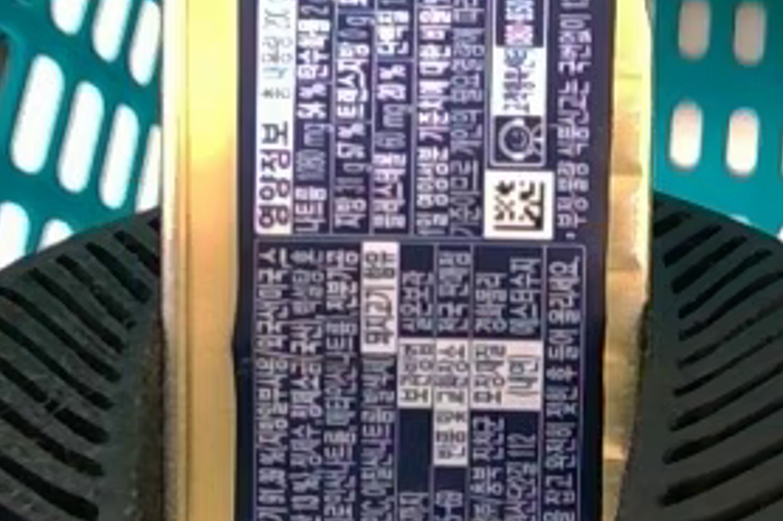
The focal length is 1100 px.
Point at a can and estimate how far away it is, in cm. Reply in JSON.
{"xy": [406, 111], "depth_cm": 10.8}
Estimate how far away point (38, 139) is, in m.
0.240
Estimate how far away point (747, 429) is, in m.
0.094
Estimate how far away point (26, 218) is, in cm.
23.8
